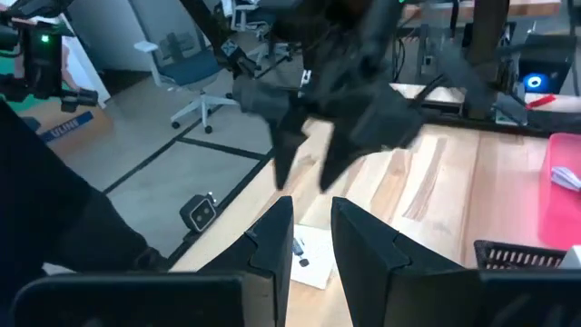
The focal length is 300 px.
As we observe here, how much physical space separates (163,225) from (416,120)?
181.5 centimetres

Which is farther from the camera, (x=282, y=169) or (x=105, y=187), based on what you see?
(x=105, y=187)

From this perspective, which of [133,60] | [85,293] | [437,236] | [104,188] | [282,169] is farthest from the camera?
[133,60]

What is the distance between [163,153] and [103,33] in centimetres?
273.3

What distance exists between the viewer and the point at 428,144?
593 millimetres

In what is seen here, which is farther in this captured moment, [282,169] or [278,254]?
[282,169]

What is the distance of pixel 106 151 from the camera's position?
8.693 ft

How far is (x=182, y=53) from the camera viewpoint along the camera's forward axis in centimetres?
288.4

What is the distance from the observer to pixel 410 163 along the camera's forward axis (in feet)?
1.826

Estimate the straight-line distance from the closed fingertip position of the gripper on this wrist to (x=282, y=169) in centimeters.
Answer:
17.2

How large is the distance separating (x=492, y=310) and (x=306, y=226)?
1.474ft

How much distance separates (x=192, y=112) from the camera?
300.3 centimetres

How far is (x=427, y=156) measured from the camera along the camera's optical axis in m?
0.563

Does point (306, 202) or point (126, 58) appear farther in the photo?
point (126, 58)

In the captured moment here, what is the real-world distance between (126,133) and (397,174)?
9.679 ft

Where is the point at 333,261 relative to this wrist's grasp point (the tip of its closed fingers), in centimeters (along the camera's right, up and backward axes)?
(5.3, -12.2, -30.9)

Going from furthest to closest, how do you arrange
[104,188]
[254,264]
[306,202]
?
1. [104,188]
2. [306,202]
3. [254,264]

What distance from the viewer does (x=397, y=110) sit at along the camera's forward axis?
0.210m

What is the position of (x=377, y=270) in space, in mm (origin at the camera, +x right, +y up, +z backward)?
(20, -24, -65)

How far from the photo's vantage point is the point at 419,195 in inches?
19.26

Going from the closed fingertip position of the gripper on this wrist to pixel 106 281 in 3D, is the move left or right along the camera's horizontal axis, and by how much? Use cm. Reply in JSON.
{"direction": "left", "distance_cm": 3.2}

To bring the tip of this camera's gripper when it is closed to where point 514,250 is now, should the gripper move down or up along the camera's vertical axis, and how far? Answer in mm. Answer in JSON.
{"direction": "down", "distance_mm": 84}

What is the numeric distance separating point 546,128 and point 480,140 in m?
0.111

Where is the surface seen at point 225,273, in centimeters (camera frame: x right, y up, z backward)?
(-0.8, -1.4, -3.6)

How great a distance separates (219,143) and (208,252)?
202.8 cm

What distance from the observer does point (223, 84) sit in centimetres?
314.2

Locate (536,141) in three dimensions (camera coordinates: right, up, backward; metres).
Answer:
(0.462, 0.038, -0.548)
